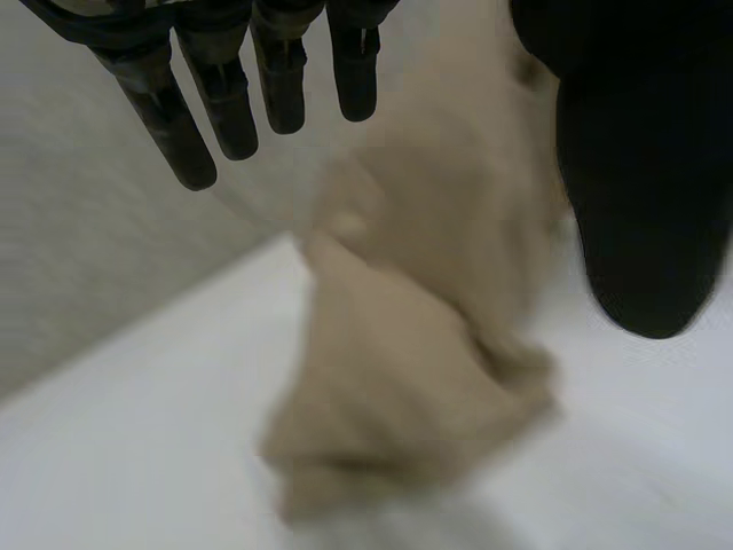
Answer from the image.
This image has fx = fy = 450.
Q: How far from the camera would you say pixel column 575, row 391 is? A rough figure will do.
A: about 447 mm
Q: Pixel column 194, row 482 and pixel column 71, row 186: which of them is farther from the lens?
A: pixel column 71, row 186
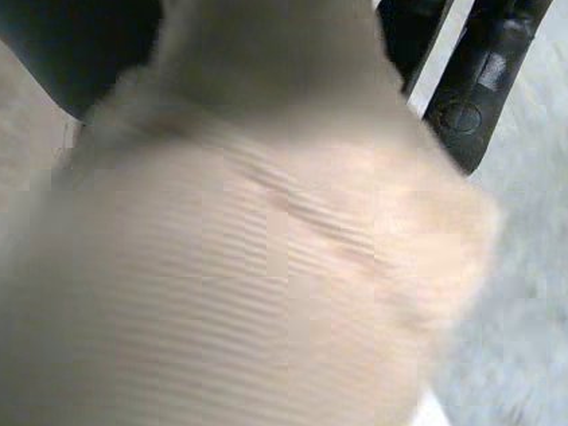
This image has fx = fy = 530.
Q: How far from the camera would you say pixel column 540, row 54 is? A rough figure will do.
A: about 611 mm
